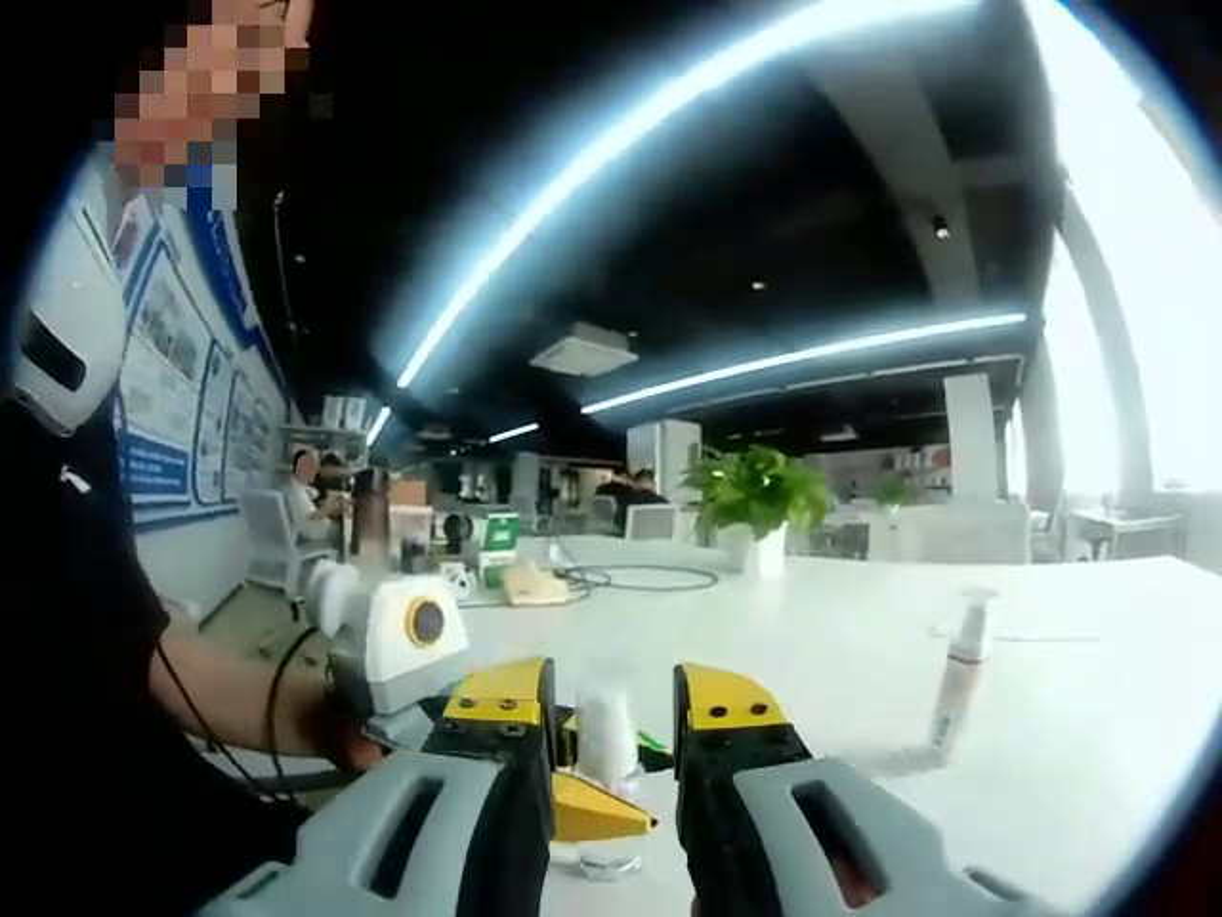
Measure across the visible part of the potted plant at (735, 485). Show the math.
Physical size: about 25.0 cm
Opposite edges: (702, 459), (785, 526)
Size in the image = sqrt((785 - 702)^2 + (526 - 459)^2) = 107 px
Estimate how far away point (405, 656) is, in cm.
15.5
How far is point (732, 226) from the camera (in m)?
2.273
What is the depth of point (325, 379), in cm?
387.3
